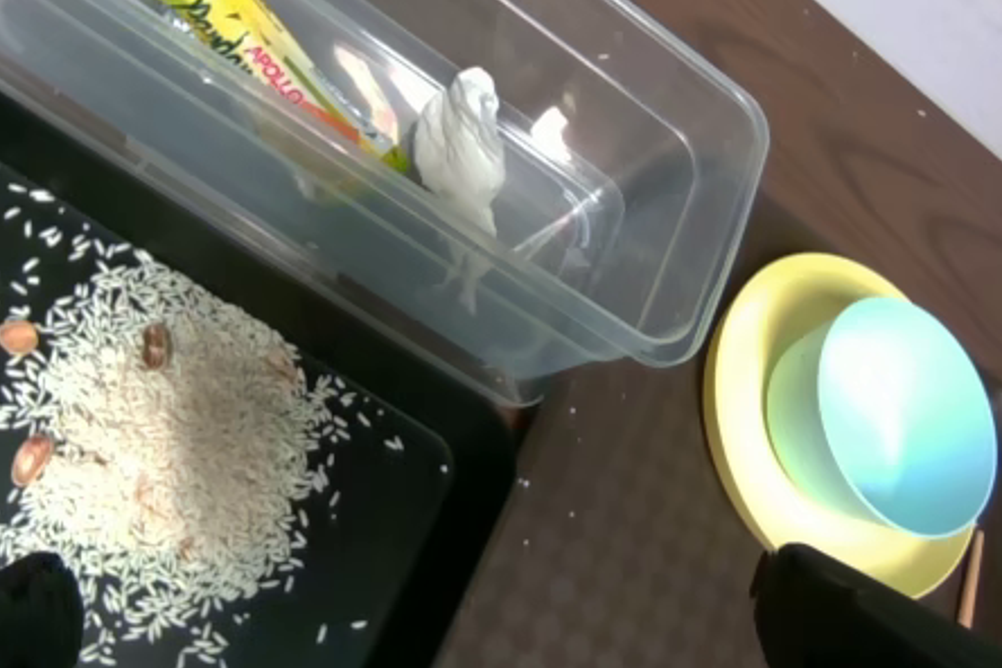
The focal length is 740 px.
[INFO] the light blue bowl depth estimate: 41 centimeters.
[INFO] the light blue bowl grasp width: 12 centimeters.
